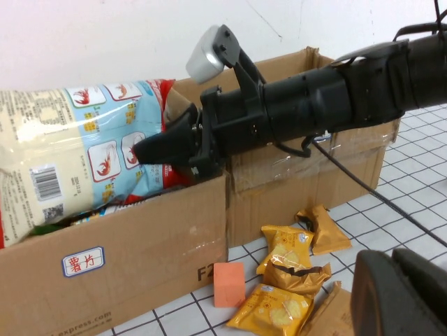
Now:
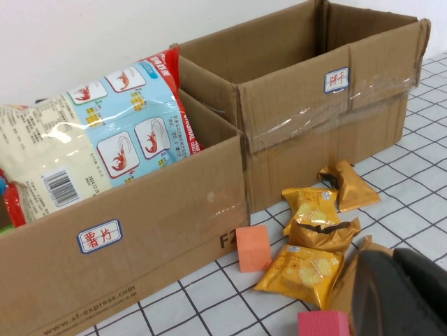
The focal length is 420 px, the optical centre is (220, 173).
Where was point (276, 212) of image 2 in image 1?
[253, 249]
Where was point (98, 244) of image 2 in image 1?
[81, 269]
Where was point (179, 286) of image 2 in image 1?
[153, 316]
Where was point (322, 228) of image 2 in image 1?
[295, 270]
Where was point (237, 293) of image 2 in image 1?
[209, 328]
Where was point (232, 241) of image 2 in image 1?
[209, 274]
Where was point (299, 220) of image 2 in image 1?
[274, 261]
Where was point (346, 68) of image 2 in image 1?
hidden
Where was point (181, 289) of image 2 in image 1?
[155, 319]
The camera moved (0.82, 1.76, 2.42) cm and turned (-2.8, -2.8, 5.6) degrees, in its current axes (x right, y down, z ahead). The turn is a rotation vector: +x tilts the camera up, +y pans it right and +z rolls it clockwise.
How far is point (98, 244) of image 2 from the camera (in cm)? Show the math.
Same point in image 1: (81, 269)
Lens distortion: small
With the camera's turn undone = (81, 269) rotated by (2.8, 2.8, -5.6) degrees = (113, 258)
Shift in x = 113 - 98 = 15 px
Pixels from centre = 113 - 220 = -107 px
Depth = (focal length * move right - pixels from centre * move ahead) / shift = (420 * 0.82 - (-107) * 2.42) / 15 = (344.4 - (-258.94)) / 15 = 603.34 / 15 = 40.2 cm
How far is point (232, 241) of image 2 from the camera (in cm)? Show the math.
Same point in image 1: (209, 274)
Lens distortion: small
With the camera's turn undone = (209, 274) rotated by (2.8, 2.8, -5.6) degrees = (238, 252)
Shift in y = 252 - 241 = 11 px
Pixels from centre = 252 - 173 = 79 px
Depth = (focal length * move down - pixels from centre * move ahead) / shift = (420 * 1.76 - 79 * 2.42) / 11 = (739.2 - 191.18) / 11 = 548.02 / 11 = 49.8 cm
